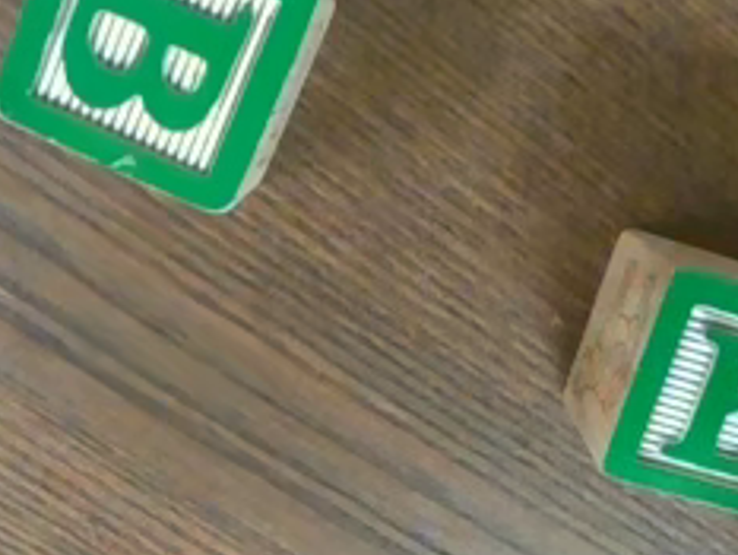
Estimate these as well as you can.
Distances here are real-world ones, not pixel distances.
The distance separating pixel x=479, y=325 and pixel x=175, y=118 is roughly 59 mm.
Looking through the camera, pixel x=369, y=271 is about 158 mm away.
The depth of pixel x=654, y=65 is 151 mm.
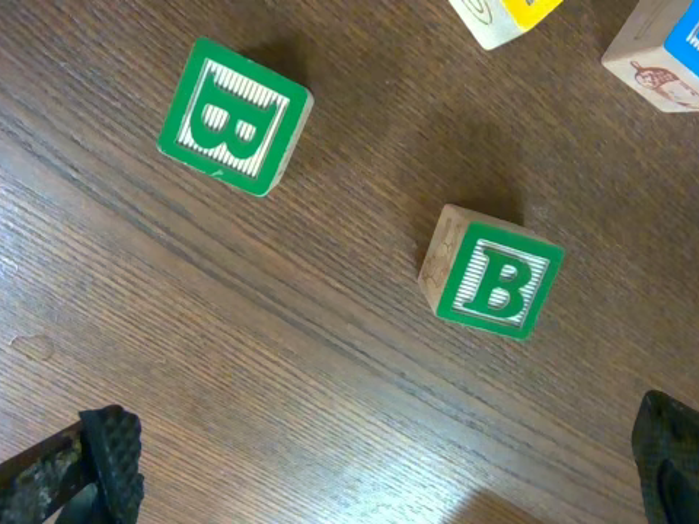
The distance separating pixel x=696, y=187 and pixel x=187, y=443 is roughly 206 mm.
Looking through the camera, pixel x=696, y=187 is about 157 mm away.
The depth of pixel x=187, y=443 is 180 mm.
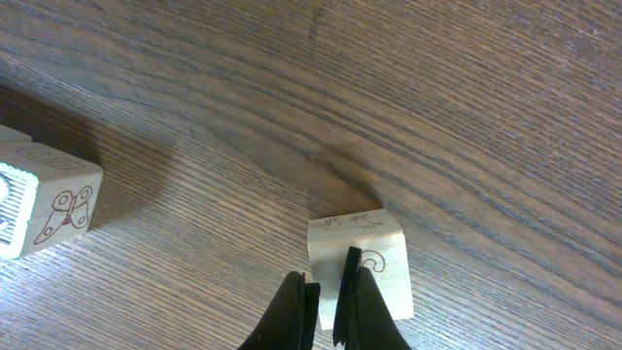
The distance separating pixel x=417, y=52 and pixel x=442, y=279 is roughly 91 mm.
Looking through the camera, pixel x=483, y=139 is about 122 mm away.
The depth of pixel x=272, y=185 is 126 mm.
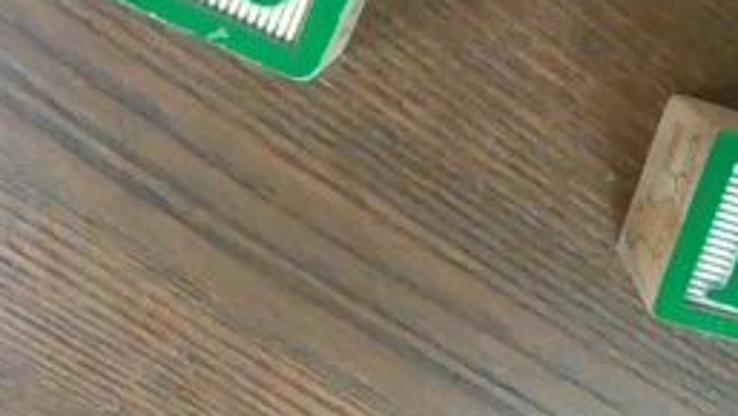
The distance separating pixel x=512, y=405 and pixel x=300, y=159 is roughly 59 mm.
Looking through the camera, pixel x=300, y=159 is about 161 mm away.
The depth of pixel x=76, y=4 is 158 mm.
